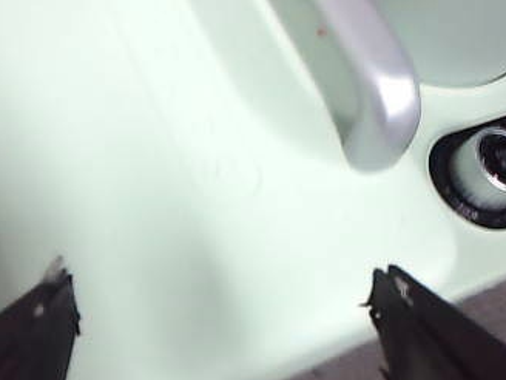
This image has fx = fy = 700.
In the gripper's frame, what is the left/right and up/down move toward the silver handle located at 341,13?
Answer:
Right by 4.1 centimeters; up by 1.8 centimeters.
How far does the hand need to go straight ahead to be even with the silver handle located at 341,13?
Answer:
15.3 centimeters.
